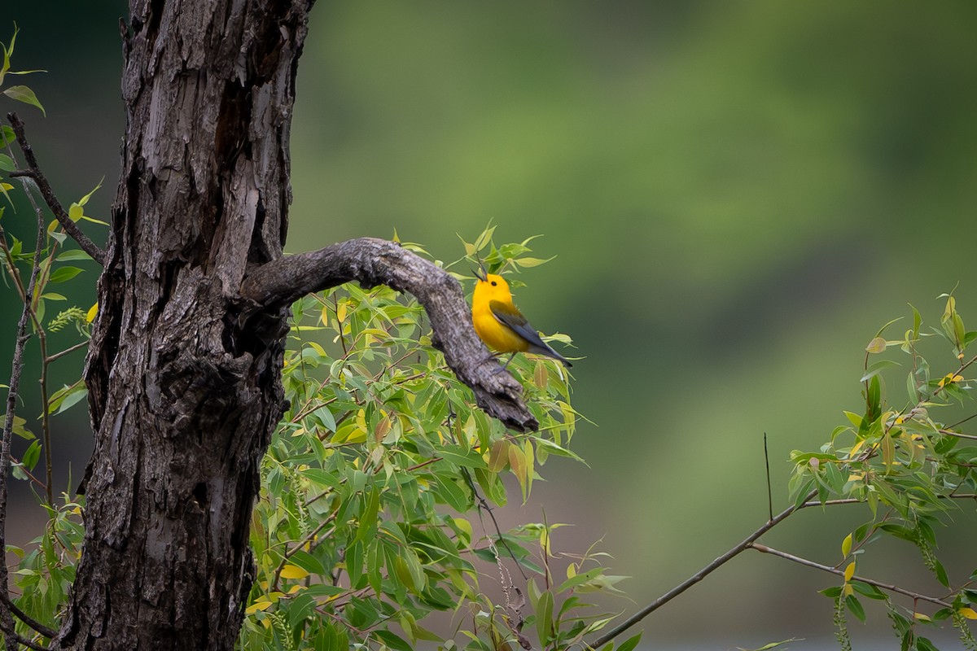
Input: Work out how long the thin twig at (x=855, y=578) is.
Output: 21.5 centimetres
Input: The thin twig at (x=855, y=578) to the curved branch at (x=414, y=281), how far?
Output: 67.3 centimetres
Input: Which is nearer to the camera, would you say: the thin twig at (x=855, y=578) or the curved branch at (x=414, y=281)?
Output: the curved branch
Input: How wide must the gripper open to fit around the thin twig at (x=855, y=578)?
Output: 0.4 centimetres
